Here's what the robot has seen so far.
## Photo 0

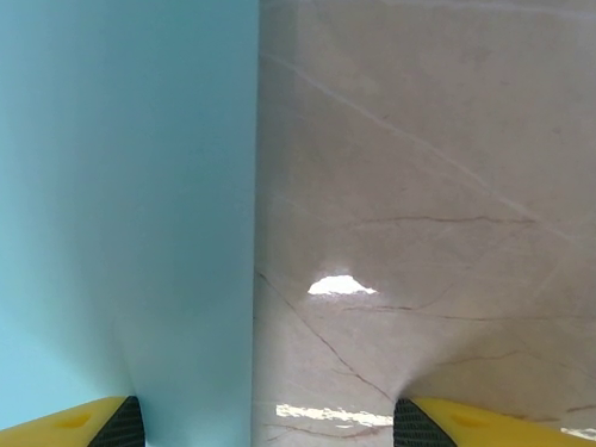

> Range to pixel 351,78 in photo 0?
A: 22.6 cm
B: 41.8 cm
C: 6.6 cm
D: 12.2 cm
C
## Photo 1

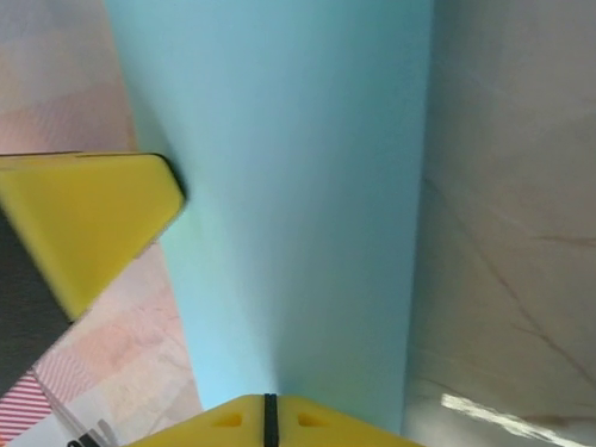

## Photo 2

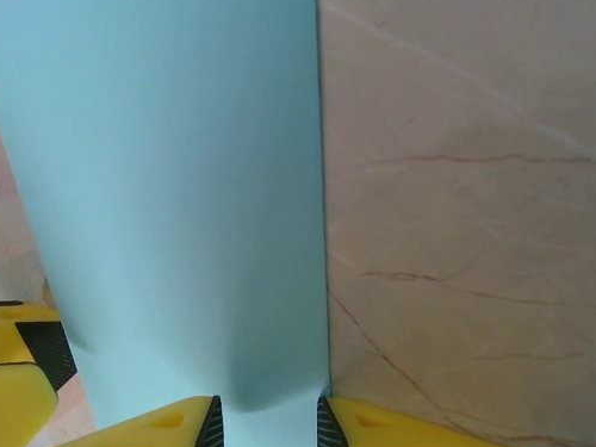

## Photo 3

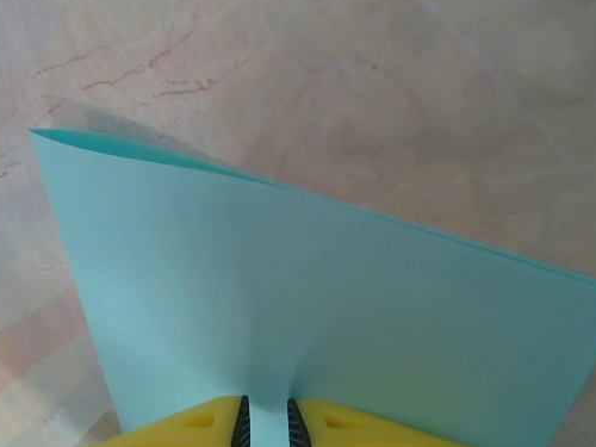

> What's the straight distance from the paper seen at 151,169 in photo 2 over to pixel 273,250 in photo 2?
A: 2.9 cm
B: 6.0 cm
A
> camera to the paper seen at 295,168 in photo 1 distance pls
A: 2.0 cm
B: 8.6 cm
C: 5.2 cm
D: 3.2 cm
B
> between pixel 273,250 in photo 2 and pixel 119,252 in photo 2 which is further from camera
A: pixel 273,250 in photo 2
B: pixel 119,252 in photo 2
B
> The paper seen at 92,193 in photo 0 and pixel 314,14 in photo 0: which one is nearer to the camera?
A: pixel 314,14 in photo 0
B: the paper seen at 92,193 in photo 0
A
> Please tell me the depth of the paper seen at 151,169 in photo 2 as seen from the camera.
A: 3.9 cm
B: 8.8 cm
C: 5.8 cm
B
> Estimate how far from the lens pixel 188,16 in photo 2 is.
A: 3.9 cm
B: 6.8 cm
B
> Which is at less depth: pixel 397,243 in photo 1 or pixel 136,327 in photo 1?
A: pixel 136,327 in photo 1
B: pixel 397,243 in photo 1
B
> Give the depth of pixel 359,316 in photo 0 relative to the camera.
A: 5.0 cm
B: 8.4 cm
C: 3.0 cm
B
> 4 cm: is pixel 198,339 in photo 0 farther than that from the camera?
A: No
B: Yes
B
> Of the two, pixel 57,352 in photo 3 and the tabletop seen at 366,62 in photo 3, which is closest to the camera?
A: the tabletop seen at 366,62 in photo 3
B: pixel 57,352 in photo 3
A
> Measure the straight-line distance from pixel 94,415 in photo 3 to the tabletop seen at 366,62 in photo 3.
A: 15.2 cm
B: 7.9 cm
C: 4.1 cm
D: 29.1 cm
A
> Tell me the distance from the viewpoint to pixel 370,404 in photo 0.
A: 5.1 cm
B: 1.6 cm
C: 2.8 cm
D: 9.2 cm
D
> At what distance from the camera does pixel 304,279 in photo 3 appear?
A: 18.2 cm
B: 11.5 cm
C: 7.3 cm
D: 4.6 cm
C
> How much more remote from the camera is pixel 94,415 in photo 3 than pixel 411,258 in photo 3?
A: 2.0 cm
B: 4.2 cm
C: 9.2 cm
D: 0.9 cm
C
